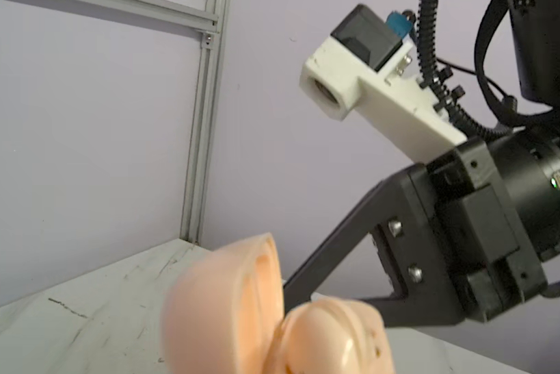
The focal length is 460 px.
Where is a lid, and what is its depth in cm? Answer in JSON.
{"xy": [221, 318], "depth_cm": 7.2}
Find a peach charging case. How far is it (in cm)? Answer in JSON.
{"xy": [298, 372], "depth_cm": 7.1}
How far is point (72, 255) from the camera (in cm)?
69.9
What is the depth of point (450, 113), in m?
0.226
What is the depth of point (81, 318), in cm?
59.2
